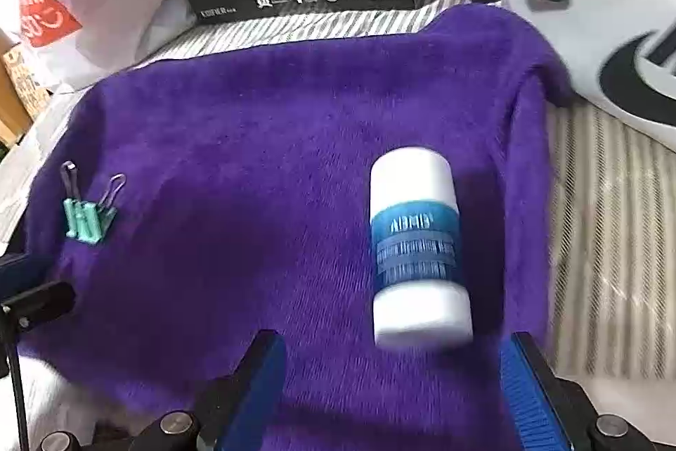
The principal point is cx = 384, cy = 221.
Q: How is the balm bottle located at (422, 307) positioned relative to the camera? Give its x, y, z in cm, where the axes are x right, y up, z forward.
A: (0.9, -2.6, 14.4)
